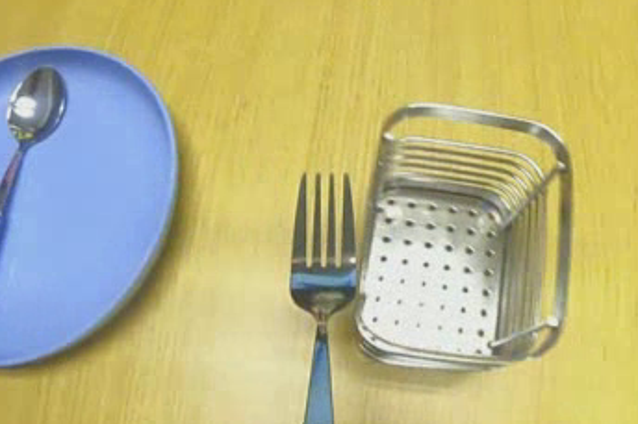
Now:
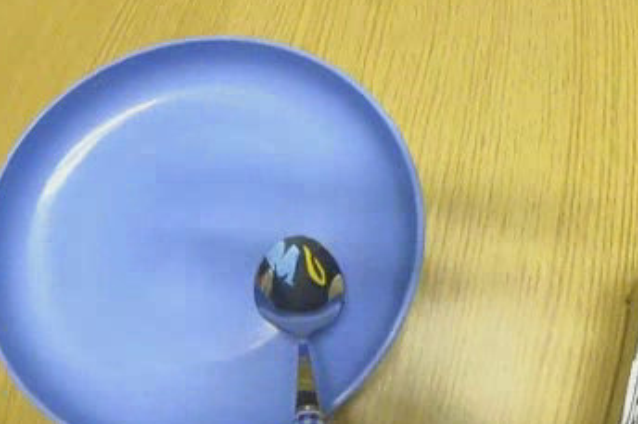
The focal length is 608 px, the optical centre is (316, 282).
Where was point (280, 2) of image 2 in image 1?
[96, 19]
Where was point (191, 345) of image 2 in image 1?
[25, 286]
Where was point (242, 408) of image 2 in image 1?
[60, 329]
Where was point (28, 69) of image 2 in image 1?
out of view
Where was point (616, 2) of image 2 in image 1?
out of view
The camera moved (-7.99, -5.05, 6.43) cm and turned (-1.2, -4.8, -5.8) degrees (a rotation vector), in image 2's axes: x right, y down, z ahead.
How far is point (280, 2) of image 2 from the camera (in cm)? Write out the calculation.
In image 1: (96, 19)
Lens distortion: too large to triangulate
Depth ≈ 31.1 cm
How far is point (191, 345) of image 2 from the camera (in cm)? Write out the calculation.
In image 1: (25, 286)
Lens distortion: too large to triangulate
Depth ≈ 26.0 cm
